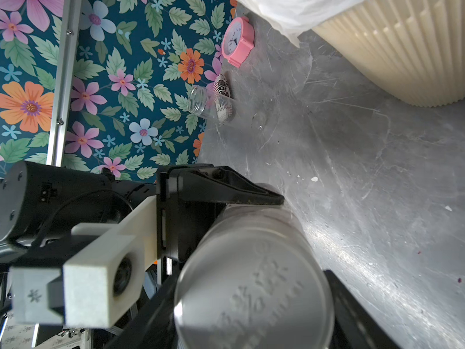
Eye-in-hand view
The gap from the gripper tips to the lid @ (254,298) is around 1 in.
